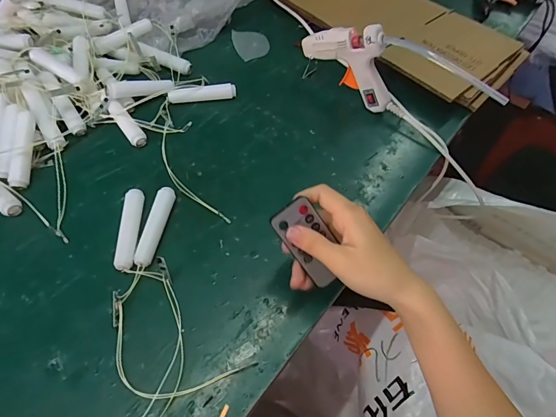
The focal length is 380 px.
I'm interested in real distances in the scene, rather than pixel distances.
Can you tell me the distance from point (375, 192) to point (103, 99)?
35.8cm

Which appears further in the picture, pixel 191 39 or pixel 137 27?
pixel 191 39

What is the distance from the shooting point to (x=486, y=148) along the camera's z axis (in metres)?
1.60

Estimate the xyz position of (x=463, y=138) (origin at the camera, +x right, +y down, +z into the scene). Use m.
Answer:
(0.821, -0.311, 1.669)

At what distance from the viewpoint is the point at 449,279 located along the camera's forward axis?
65.3 cm

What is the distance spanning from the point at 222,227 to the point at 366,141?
226mm

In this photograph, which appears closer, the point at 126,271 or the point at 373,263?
the point at 373,263

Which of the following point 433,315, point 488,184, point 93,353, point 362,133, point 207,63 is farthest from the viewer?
point 488,184

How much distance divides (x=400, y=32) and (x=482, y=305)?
47.0 centimetres

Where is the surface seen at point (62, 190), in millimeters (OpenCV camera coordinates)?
(-242, -20, 423)

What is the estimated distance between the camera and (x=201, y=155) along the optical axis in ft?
1.54

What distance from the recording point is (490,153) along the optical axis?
159.8 cm

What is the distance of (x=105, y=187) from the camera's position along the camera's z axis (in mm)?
432

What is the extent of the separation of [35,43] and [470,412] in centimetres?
65.8

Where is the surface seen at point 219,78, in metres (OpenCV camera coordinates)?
(-0.085, -0.190, 0.549)

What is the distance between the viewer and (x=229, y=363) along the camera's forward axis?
33.3 centimetres

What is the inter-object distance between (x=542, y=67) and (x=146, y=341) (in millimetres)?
1311

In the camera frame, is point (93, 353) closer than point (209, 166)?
Yes

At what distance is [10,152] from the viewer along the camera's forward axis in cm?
42.3

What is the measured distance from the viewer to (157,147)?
18.46 inches

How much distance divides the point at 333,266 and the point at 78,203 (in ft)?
0.96

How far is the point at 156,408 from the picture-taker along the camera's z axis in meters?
0.31

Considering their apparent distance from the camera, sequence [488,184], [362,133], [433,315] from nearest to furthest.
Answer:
1. [433,315]
2. [362,133]
3. [488,184]
